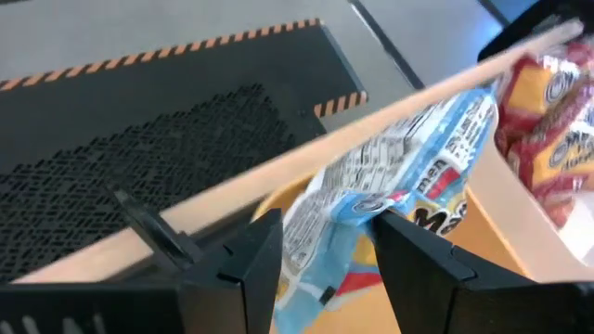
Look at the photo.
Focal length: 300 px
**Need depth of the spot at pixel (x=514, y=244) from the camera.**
26.9 cm

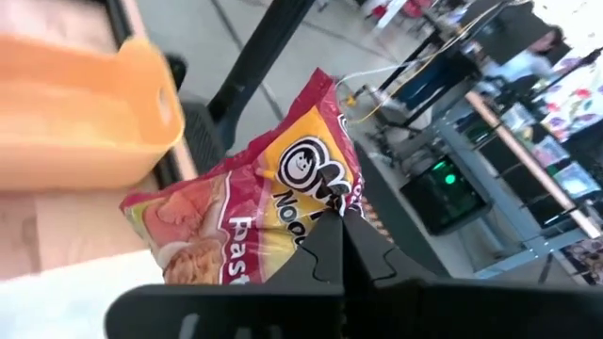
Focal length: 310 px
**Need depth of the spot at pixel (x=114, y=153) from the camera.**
23.5 cm

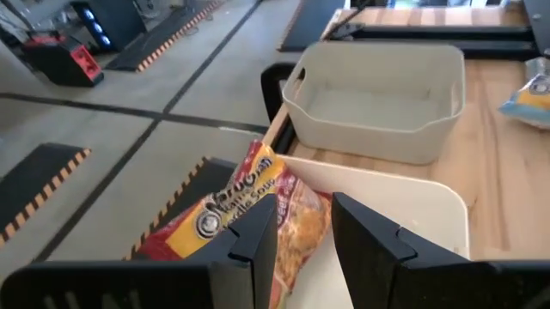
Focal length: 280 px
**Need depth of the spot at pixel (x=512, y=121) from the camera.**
34.5 cm

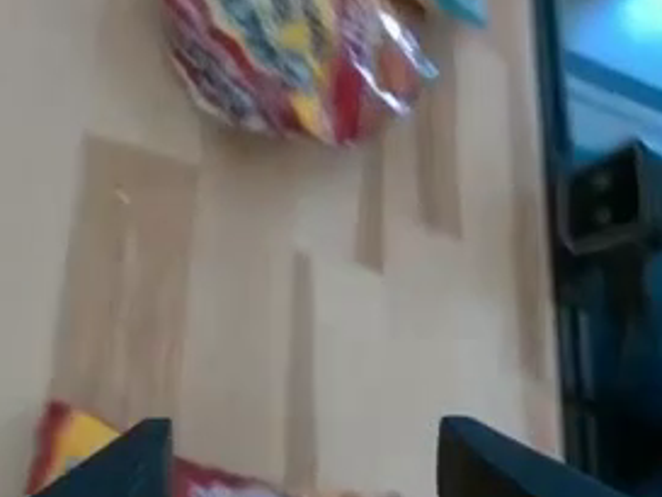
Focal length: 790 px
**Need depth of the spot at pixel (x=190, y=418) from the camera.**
27.1 cm

